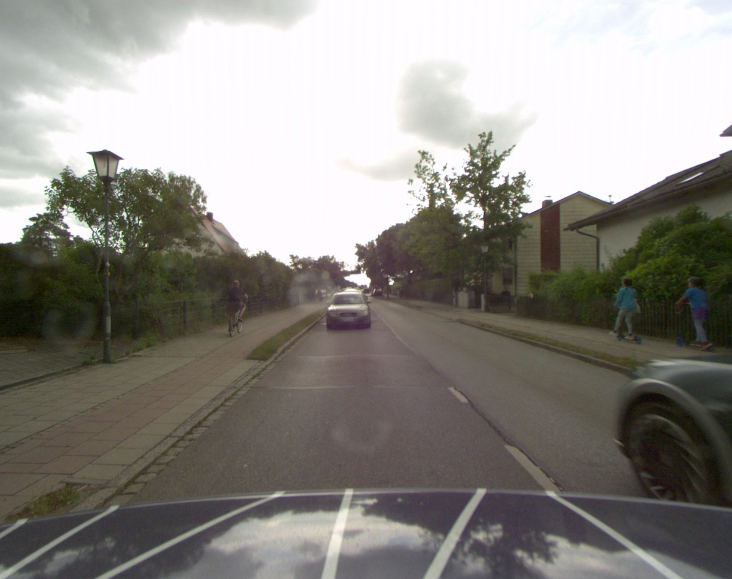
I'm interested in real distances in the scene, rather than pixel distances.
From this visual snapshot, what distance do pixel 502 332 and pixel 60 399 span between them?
39.0ft

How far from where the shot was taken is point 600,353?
927 centimetres

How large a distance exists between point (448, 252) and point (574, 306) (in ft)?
53.7

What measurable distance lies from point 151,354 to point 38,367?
7.13 feet

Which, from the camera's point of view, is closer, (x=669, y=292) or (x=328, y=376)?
(x=328, y=376)

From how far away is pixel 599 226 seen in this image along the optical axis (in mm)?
20543

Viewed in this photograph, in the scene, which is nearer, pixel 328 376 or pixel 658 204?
pixel 328 376

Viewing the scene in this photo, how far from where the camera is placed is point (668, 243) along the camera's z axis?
1139cm

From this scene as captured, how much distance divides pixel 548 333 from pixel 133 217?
12757 mm

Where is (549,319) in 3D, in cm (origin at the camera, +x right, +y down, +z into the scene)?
(743, 124, 1624)

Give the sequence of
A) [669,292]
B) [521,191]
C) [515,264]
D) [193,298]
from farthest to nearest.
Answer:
1. [515,264]
2. [521,191]
3. [193,298]
4. [669,292]

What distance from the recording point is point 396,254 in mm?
57714

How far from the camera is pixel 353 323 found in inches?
580

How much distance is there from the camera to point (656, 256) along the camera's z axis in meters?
11.4

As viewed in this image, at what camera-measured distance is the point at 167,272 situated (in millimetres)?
14169

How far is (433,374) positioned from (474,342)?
15.9 ft

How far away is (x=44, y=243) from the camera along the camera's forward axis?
41859mm

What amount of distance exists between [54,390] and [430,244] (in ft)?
83.5

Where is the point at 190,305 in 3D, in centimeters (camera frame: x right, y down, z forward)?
(-658, 59, 1435)

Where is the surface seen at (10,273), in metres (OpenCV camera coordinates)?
(-9.76, -0.44, 10.33)

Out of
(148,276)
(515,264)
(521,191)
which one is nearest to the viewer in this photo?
(148,276)

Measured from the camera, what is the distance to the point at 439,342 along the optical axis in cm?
1191
